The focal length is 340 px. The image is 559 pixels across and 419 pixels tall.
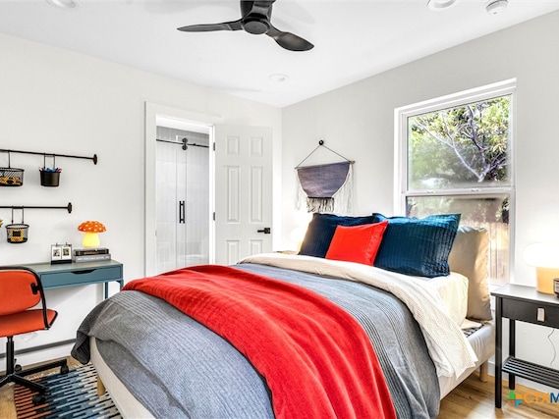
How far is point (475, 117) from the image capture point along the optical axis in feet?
8.92

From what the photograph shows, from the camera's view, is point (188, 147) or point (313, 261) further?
point (188, 147)

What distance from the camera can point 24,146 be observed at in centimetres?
263

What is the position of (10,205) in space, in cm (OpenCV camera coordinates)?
(-205, -3, 255)

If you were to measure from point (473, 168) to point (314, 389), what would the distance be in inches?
93.8

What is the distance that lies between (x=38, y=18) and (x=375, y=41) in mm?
2457

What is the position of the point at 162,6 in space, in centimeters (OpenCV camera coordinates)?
(-77, -133, 221)

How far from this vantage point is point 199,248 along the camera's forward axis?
5.19m

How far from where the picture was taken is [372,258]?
2386mm

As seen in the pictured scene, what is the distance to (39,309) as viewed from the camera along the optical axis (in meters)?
2.31

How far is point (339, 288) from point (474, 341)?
1.02 metres

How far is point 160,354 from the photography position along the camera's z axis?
1.24 m

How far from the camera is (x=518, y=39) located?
241 centimetres

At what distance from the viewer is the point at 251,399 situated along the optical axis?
102 centimetres

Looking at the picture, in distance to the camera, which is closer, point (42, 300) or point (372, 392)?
point (372, 392)

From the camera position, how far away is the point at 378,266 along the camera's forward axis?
2.36 metres

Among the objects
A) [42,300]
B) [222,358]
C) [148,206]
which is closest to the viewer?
[222,358]

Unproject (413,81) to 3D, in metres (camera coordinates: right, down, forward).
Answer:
(1.18, -1.13, 3.02)

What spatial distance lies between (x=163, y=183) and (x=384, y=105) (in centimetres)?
315

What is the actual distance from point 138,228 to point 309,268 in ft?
6.05

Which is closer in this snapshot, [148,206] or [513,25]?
[513,25]

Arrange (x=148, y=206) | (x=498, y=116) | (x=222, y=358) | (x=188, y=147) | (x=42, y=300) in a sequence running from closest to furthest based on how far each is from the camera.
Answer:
(x=222, y=358) → (x=42, y=300) → (x=498, y=116) → (x=148, y=206) → (x=188, y=147)

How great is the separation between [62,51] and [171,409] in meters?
2.98
